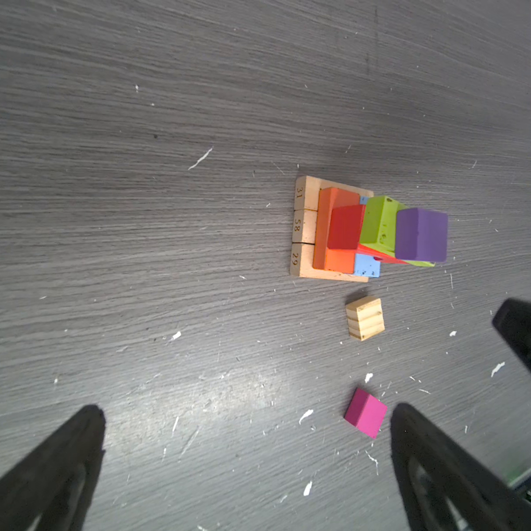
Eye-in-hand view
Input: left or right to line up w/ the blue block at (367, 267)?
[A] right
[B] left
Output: A
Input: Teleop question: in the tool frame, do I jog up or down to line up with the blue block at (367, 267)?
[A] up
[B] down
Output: B
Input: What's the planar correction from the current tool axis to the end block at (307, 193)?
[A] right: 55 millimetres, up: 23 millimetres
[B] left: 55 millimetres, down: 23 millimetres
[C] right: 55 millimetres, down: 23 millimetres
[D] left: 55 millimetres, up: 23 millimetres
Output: A
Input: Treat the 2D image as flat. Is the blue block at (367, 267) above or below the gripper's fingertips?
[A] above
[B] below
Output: A
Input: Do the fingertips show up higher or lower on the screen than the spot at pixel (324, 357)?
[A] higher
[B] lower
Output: B
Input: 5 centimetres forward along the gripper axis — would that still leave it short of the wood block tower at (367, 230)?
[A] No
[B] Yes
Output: B
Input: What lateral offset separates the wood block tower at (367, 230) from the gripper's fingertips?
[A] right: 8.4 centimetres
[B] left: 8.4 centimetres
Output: A
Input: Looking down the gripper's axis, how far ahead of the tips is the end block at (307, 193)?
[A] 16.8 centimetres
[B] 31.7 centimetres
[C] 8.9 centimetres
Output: A
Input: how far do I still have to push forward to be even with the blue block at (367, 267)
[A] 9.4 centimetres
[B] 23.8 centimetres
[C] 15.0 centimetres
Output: C
